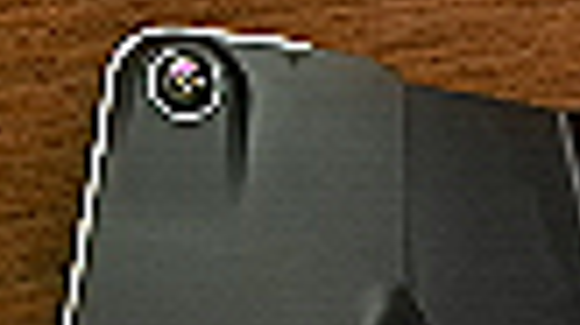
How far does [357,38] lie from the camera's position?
2.687ft

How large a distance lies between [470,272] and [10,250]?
476 mm

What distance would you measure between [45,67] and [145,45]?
31.6 centimetres

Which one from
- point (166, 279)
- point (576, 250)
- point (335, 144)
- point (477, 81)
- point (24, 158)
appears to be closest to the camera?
point (166, 279)

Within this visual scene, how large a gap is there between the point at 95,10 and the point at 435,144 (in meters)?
0.44

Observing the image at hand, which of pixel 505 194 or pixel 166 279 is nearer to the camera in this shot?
pixel 166 279

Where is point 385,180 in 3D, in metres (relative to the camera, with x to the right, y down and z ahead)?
(0.070, 0.013, 0.470)

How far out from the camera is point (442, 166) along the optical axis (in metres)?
0.52

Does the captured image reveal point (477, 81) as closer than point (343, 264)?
No

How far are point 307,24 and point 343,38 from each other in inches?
1.85

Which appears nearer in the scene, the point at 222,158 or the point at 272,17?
the point at 222,158

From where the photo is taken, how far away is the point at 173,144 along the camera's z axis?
44.4cm

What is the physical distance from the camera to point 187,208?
1.412ft

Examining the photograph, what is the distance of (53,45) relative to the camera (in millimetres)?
736

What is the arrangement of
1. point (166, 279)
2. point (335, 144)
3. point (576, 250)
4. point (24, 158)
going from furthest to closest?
point (24, 158) > point (576, 250) > point (335, 144) > point (166, 279)

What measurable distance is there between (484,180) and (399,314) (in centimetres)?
15.9

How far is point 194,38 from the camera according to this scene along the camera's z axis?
0.47 m

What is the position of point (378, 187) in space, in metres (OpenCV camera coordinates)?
(0.064, 0.018, 0.466)

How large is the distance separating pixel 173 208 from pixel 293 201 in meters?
0.08

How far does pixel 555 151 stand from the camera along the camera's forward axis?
56.4 cm

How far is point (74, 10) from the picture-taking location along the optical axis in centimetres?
75.1

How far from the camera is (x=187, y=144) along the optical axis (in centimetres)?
44.6

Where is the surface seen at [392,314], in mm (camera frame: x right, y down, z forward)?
(69, 103, 428)
